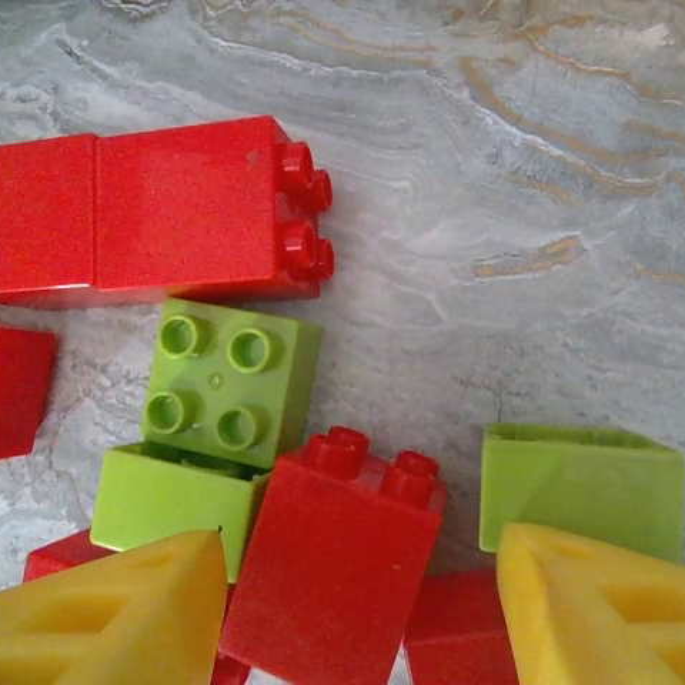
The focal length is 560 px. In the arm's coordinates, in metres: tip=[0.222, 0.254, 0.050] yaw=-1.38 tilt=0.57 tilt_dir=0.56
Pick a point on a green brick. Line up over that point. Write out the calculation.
Green brick: at (160, 491)
Spot straight below the gripper: (369, 546)
Error right in the image ≈ -0.041 m
Error up in the image ≈ 0.009 m
Image right, in the arm's axes = (cos(yaw), sin(yaw)) = (cos(-1.38), sin(-1.38)) = (0.190, -0.982)
Image up, in the arm's axes = (-sin(yaw), cos(yaw)) = (0.982, 0.190)
Move = error right · image right + error up · image up = -0.041 · (0.190, -0.982) + 0.009 · (0.982, 0.190) = (0.001, 0.042) m
Target = tip + move = (0.222, 0.254) + (0.001, 0.042) = (0.223, 0.296) m
Length of the move = √(0.001² + 0.042²) = 0.042 m
Lined up before the move (within 0.02 m)? 0.042 ≥ 0.02, so no
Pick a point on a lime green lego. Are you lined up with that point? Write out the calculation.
Lime green lego: at (610, 485)
Spot straight below the gripper: (369, 546)
Error right in the image ≈ 0.040 m
Error up in the image ≈ 0.012 m
Image right, in the arm's axes = (cos(yaw), sin(yaw)) = (cos(-1.38), sin(-1.38)) = (0.190, -0.982)
Image up, in the arm's axes = (-sin(yaw), cos(yaw)) = (0.982, 0.190)
Move = error right · image right + error up · image up = 0.040 · (0.190, -0.982) + 0.012 · (0.982, 0.190) = (0.019, -0.037) m
Target = tip + move = (0.222, 0.254) + (0.019, -0.037) = (0.241, 0.217) m
Length of the move = √(0.019² + (-0.037)²) = 0.042 m
Lined up (within 0.02 m)? 0.042 ≥ 0.02, so no
